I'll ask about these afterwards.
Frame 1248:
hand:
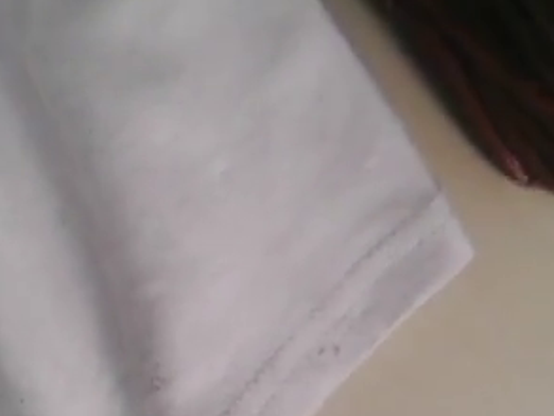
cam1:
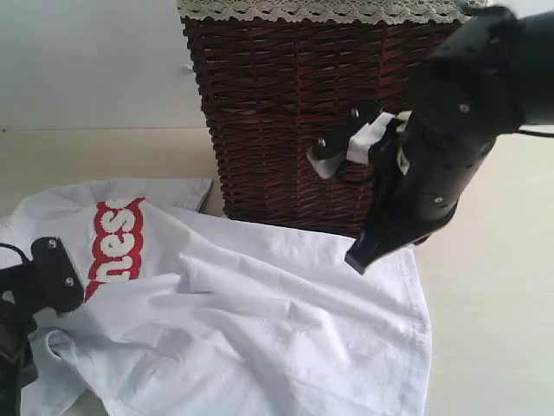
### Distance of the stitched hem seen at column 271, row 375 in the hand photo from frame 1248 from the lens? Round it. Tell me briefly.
Its depth is about 24cm.

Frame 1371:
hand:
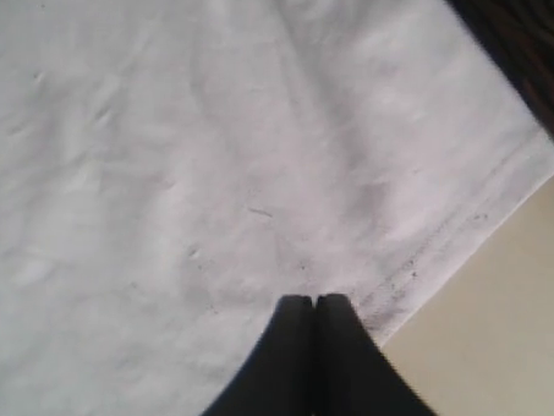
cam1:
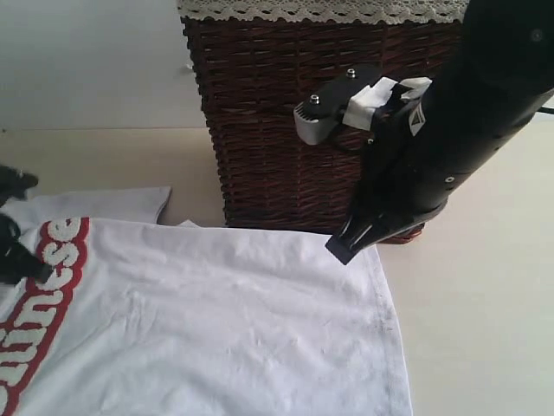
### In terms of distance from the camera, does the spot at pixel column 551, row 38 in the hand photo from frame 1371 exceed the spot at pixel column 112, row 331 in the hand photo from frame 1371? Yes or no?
no

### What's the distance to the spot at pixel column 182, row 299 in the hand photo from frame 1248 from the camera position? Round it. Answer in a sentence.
The camera is 23cm from the spot at pixel column 182, row 299 in the hand photo from frame 1248.

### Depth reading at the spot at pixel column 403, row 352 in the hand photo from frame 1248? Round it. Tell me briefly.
About 26cm from the camera.

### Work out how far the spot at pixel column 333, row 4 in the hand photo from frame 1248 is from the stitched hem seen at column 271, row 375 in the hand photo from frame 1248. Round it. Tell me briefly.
It's about 10cm.

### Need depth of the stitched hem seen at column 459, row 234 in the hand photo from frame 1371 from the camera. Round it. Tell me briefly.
28cm.

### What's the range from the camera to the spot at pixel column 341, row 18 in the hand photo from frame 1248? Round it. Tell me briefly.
Looks like 24cm.

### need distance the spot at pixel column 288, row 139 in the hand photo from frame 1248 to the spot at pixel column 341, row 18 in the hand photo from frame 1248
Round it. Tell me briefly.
Roughly 3cm.

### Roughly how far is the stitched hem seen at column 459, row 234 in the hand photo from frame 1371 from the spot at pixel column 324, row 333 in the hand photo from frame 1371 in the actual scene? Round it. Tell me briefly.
It's about 20cm.

